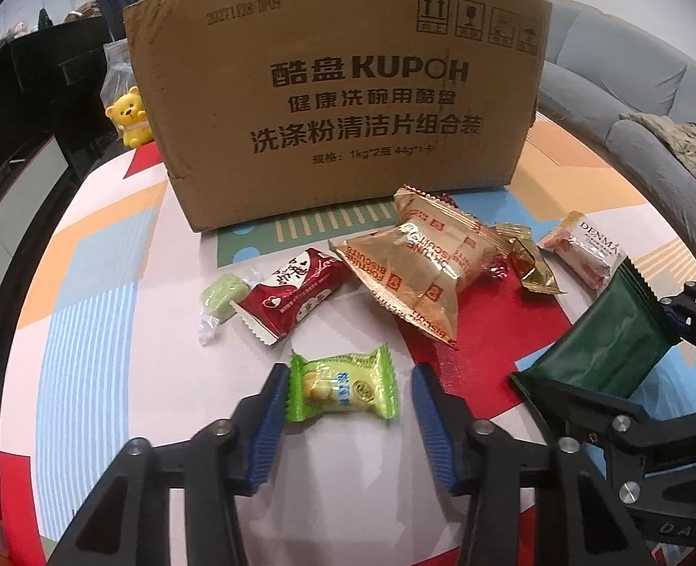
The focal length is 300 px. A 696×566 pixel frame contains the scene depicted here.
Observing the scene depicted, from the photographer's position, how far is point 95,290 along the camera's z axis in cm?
16.2

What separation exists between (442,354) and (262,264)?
107 millimetres

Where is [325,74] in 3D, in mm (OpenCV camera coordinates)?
(-11, -99, 119)

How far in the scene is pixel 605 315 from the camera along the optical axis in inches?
4.59

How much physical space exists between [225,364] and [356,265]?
7.7cm

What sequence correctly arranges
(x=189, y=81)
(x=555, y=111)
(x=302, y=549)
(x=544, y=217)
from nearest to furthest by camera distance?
(x=302, y=549) < (x=189, y=81) < (x=544, y=217) < (x=555, y=111)

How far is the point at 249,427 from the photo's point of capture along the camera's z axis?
78 millimetres

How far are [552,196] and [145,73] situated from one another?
0.29 meters

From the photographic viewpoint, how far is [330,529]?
0.09 metres

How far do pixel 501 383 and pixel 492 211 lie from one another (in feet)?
0.41

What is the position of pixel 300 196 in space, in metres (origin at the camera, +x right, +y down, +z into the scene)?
(-0.029, -0.052, 0.175)

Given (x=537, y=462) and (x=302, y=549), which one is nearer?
(x=537, y=462)

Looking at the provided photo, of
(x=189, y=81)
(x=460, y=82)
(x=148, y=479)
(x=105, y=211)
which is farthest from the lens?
(x=105, y=211)

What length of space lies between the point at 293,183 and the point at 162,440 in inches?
5.99

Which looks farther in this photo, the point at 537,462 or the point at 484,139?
the point at 484,139

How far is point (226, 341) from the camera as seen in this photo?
0.453 feet

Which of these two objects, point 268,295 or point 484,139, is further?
point 484,139

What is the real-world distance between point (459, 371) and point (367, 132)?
0.426 ft

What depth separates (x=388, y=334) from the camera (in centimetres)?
13.8

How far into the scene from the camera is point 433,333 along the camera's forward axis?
0.11 m

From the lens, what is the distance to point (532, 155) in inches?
9.87

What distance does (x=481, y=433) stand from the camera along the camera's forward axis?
70 millimetres

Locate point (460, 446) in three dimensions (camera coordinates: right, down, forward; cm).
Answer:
(3.0, 4.4, 7.0)
